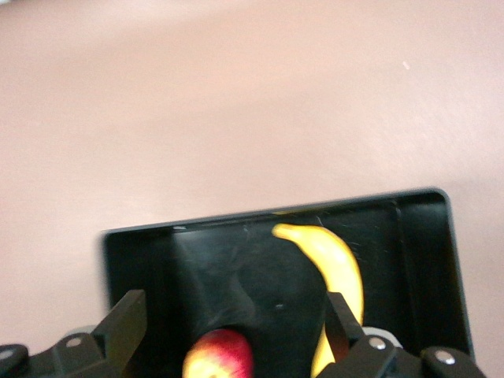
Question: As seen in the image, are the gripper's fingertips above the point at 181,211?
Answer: no

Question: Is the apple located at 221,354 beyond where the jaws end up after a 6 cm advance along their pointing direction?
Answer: yes

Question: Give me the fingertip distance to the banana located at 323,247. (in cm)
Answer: 18.0

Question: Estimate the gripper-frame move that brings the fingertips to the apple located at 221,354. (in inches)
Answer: left: 0.9, down: 4.5, forward: 5.2

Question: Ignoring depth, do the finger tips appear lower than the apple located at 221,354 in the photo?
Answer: no

